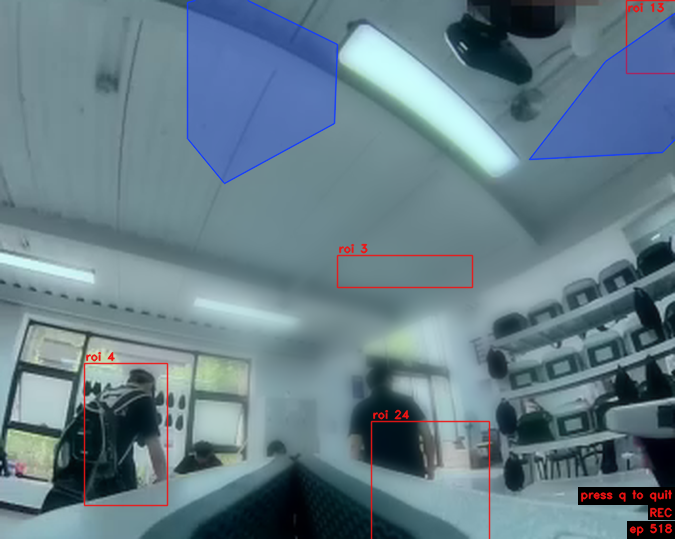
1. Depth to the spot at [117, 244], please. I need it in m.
2.12 m.
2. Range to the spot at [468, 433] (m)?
The depth is 6.21 m.
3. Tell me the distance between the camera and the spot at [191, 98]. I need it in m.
The camera is 1.43 m from the spot at [191, 98].
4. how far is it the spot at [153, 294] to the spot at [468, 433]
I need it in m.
Roughly 7.36 m in a straight line.
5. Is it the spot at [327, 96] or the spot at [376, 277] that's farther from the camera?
My answer is the spot at [376, 277].
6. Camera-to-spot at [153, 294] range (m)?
The depth is 3.18 m.
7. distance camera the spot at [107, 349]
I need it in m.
It's roughly 3.31 m from the lens.
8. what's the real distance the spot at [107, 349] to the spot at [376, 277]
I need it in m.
It comes to 3.91 m.
